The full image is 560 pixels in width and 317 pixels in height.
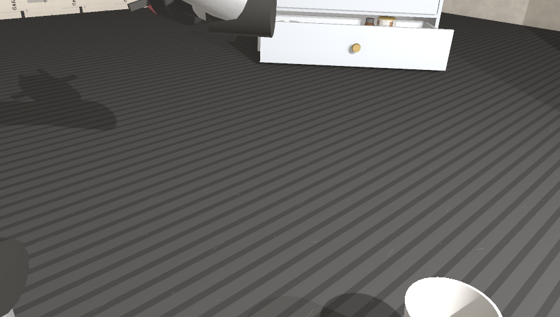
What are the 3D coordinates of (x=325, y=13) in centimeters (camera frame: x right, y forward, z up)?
(18.8, 185.0, 59.5)

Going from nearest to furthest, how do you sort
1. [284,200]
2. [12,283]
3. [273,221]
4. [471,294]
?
[12,283] → [471,294] → [273,221] → [284,200]

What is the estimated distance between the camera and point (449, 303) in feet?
1.493

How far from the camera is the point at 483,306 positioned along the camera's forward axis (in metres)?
0.430

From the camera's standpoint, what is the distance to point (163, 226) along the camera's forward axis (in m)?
0.664

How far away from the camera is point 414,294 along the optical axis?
1.450 ft

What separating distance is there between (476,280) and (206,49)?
4.220 feet

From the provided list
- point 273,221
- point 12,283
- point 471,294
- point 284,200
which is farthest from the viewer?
point 284,200

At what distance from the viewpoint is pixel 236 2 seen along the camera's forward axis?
456 mm

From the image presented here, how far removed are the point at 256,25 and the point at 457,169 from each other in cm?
56.1

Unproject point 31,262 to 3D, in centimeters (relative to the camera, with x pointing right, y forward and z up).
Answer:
(-32.1, 58.1, -13.4)

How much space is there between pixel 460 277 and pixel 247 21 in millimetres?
421

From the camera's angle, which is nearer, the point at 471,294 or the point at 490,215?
the point at 471,294

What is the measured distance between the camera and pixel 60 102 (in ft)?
3.576

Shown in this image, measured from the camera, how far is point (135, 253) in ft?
1.986

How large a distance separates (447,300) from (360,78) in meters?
1.005

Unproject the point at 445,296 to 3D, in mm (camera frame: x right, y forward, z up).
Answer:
(167, 454, -139)

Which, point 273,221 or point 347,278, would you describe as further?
point 273,221

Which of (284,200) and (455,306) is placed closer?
(455,306)

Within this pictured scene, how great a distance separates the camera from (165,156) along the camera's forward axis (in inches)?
34.00

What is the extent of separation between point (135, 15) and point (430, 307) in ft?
6.779

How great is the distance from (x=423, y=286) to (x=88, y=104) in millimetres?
920

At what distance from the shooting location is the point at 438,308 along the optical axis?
0.460 metres
